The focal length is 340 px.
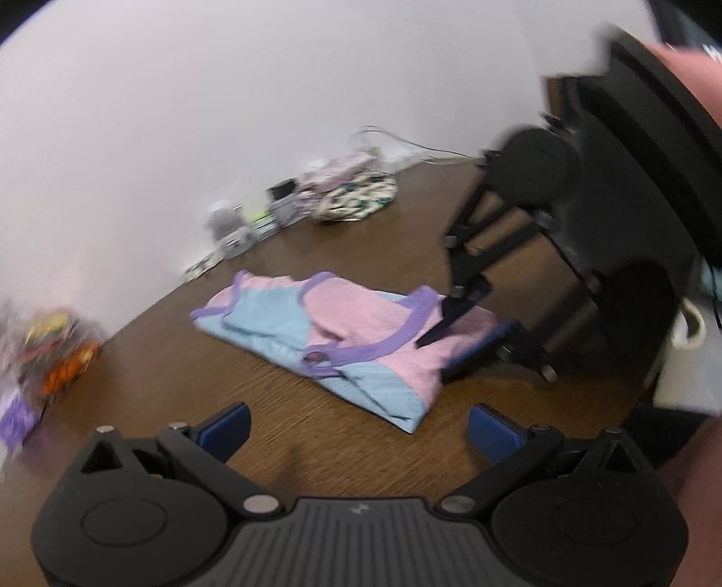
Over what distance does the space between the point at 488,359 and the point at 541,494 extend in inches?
5.71

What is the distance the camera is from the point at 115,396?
15.09 inches

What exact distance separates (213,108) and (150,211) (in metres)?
0.28

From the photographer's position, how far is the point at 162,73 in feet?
1.68

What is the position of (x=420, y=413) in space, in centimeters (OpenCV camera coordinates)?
(3.5, 5.3, 19.1)

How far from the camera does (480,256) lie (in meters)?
0.17

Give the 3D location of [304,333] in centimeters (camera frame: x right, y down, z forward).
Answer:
(-4.9, 0.9, 28.8)

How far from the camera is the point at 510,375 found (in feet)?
0.64

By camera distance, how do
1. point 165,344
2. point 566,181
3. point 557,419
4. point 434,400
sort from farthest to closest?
point 165,344 > point 434,400 > point 557,419 > point 566,181

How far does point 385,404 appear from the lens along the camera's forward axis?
0.659 ft

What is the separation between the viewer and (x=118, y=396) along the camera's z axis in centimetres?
38.1

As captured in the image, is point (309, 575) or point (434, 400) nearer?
point (309, 575)

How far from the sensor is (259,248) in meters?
0.68

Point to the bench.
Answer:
[181,383]

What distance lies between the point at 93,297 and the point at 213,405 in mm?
639

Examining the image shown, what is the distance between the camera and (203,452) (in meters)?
0.08

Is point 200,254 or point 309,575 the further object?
point 200,254

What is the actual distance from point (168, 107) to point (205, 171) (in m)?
0.20
